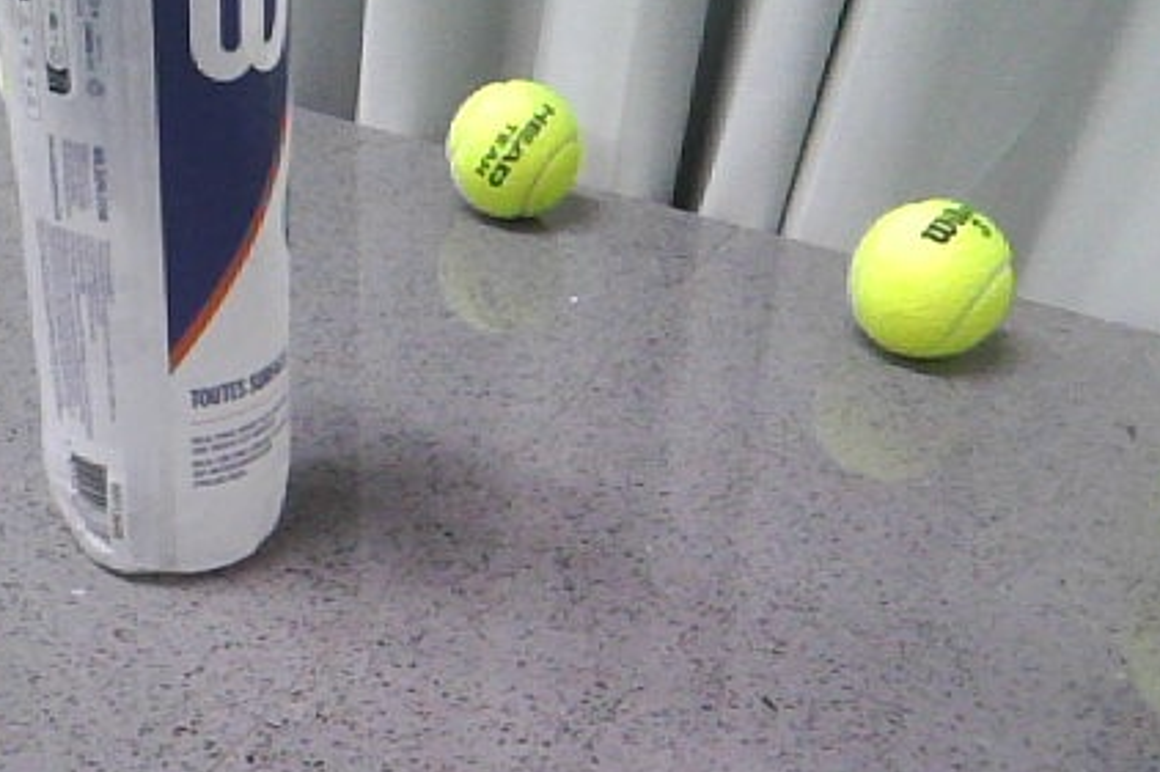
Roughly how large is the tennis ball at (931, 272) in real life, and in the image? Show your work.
Physical size ≈ 6.4 cm
Edge pixels: (931, 201), (931, 355)
Size in the image = 355 - 201 = 154 px
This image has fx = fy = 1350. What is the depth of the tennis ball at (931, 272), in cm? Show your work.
Distance = focal length · physical size / size in the image = 1350 · 6.4 / 154 = 56.1 cm
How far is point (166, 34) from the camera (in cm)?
31.4
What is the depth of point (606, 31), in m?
0.689
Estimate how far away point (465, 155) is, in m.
0.652
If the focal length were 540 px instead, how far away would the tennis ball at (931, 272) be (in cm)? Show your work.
Distance = focal length · physical size / size in the image = 540 · 6.4 / 154 = 22.4 cm
